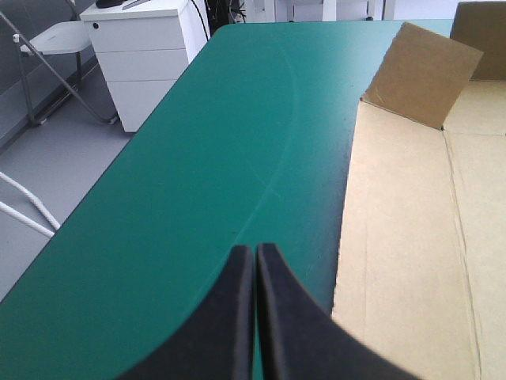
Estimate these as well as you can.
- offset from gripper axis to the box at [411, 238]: Right by 13.6 centimetres, down by 9.9 centimetres.
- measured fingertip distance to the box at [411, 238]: 25.1 centimetres.
